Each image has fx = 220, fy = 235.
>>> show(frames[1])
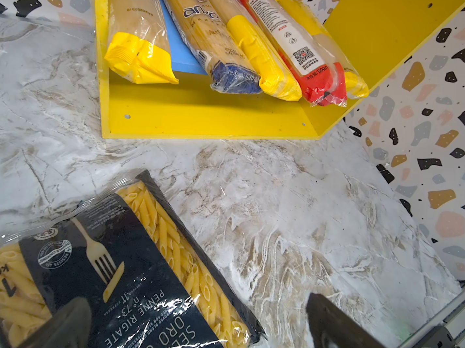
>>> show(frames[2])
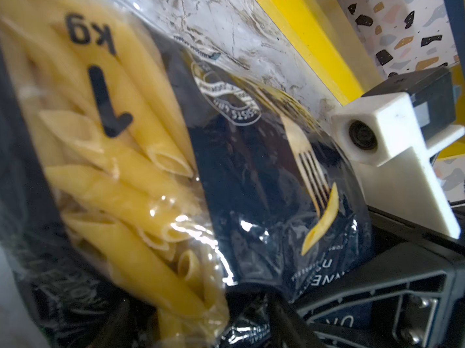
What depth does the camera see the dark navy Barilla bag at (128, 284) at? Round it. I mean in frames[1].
Roughly 21 cm from the viewpoint.
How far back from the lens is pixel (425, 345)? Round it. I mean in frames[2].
That's 12 cm.
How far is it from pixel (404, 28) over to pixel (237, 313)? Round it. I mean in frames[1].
About 52 cm apart.
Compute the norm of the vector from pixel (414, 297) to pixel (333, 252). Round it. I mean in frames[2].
Roughly 5 cm.
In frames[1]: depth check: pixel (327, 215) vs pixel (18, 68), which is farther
Pixel (327, 215) sits farther back.
